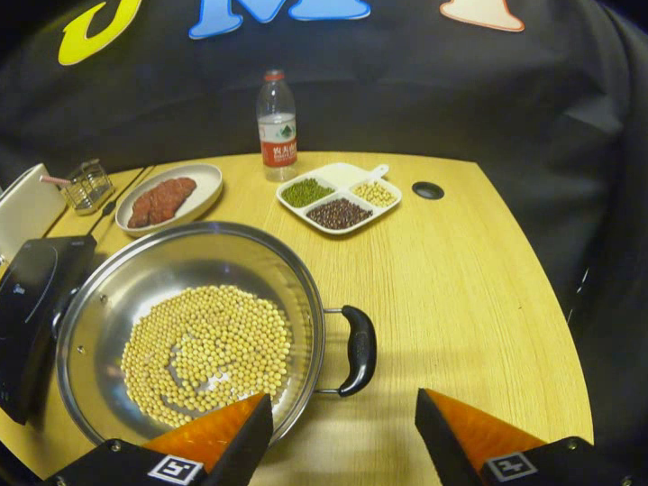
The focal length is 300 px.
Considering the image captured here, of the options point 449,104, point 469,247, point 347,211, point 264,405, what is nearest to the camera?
point 264,405

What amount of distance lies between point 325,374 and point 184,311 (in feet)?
0.563

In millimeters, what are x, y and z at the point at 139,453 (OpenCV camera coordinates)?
(-66, 76, 57)

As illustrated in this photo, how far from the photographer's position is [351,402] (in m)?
0.212

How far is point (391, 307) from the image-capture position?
11.36 inches

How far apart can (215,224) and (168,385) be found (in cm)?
19.7

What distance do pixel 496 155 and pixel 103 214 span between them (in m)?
0.788

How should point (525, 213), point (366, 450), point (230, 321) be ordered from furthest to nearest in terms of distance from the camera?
1. point (525, 213)
2. point (230, 321)
3. point (366, 450)

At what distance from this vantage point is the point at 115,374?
0.703 feet

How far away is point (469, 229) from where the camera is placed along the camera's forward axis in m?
0.380

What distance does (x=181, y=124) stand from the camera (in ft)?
1.819

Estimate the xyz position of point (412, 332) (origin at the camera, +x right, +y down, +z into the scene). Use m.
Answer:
(0.088, 0.099, 0.263)

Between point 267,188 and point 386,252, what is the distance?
257mm

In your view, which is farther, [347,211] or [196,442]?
[347,211]

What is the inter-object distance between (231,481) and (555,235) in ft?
2.418

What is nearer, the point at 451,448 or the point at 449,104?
the point at 451,448

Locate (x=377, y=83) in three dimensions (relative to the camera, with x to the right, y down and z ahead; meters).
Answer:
(0.093, -0.348, 0.465)

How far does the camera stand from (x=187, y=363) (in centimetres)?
23.9

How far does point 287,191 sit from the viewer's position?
454 mm

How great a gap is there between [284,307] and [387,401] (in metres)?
0.138

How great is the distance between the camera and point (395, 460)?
0.164 metres

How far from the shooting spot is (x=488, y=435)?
0.074m

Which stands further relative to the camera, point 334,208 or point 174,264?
point 334,208
